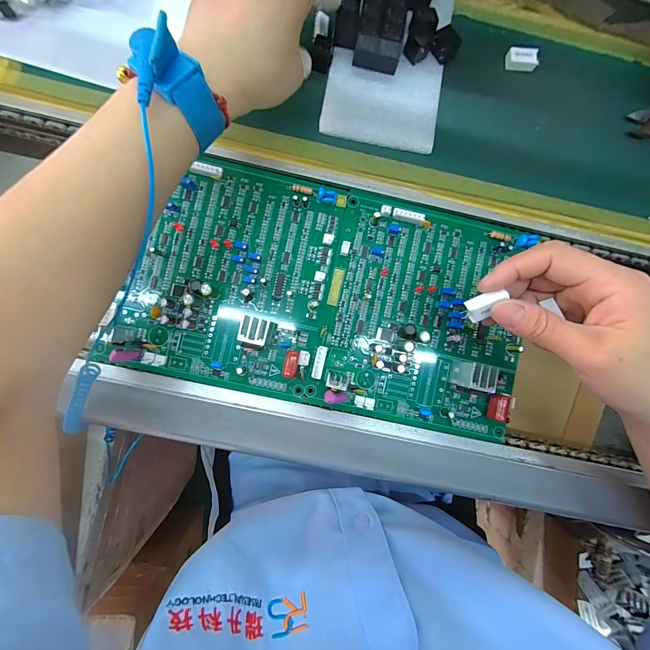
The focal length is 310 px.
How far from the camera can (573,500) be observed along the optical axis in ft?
0.865

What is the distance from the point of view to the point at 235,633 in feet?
0.521

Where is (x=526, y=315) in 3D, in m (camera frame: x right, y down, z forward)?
(0.120, -0.006, 0.185)

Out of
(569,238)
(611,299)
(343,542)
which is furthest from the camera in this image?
(569,238)

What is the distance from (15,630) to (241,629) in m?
0.100

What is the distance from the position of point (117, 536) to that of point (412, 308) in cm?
67.9

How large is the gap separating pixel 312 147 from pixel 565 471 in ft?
1.140

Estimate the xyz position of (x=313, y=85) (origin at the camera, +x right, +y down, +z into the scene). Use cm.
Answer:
(-1.0, -20.2, 26.2)

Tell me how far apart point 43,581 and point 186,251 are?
21.7 centimetres

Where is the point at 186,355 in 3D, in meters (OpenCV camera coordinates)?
(-0.116, 0.026, 0.262)

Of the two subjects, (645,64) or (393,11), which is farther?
(645,64)

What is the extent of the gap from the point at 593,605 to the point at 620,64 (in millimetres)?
666

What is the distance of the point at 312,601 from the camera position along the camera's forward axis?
0.185 m

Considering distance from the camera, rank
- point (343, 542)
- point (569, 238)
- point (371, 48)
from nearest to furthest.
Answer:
point (343, 542), point (371, 48), point (569, 238)

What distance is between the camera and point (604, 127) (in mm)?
284

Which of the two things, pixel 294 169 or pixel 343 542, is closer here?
pixel 343 542

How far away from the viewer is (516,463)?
0.262 metres

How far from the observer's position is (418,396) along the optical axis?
0.270 metres

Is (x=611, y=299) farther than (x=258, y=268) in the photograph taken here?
No

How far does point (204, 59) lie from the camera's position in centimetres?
16.4

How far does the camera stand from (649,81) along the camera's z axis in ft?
0.950

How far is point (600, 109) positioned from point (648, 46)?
0.074 m

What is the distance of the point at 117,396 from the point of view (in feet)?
0.814
